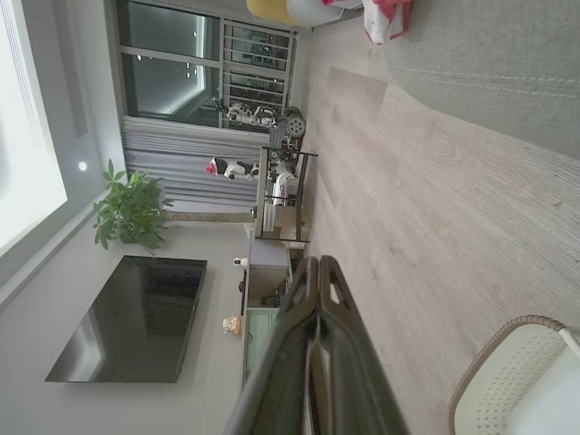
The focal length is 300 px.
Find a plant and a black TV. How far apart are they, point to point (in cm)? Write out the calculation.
Plant: at (130, 212), depth ≈ 356.6 cm
Black TV: at (127, 343), depth ≈ 219.4 cm
Difference across the image ≈ 128.5 cm
Depth difference = 356.6 - 219.4 = 137.2 cm
Distance = √(difference across the image² + depth difference²) = √(128.5² + 137.2²) = 188.0 cm
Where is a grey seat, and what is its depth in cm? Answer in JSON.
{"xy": [571, 73], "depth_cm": 15.0}
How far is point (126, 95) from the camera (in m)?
3.719
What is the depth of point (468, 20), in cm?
22.1
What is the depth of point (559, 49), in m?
0.151
